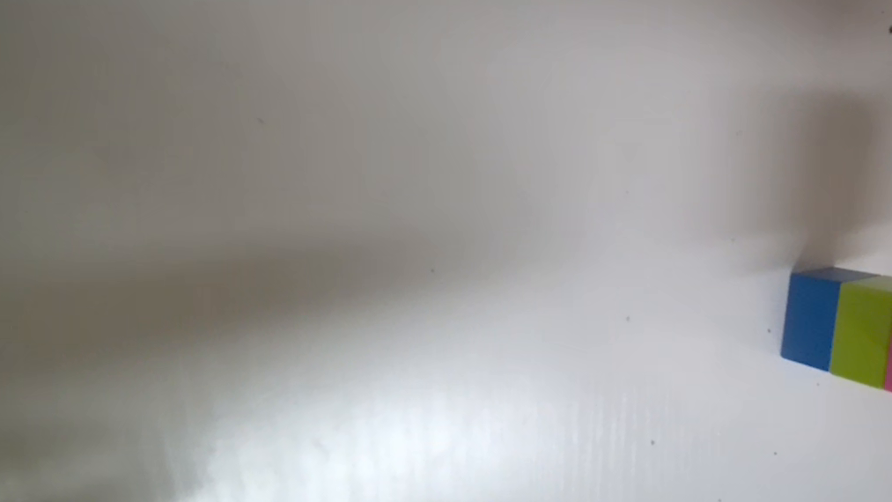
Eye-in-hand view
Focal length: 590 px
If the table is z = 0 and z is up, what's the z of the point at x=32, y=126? 0.0 centimetres
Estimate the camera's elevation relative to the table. 12.3 centimetres
